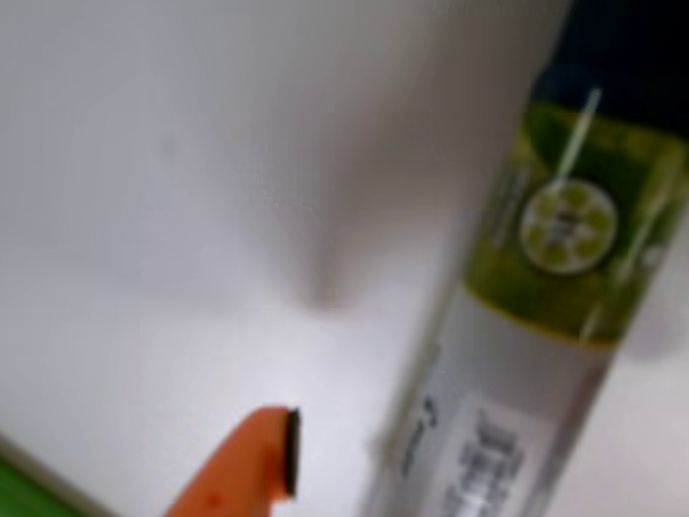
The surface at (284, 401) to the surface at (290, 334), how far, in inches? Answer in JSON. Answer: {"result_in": 0.5}
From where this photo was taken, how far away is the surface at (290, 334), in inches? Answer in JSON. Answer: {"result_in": 3.1}
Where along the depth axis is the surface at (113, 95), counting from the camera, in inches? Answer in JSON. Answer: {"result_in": 2.9}
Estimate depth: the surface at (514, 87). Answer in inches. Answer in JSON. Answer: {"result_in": 2.5}
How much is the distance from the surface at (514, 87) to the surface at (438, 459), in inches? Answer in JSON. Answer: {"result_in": 1.8}
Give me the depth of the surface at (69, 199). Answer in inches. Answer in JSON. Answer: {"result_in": 3.1}
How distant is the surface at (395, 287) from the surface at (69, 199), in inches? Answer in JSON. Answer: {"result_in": 2.0}
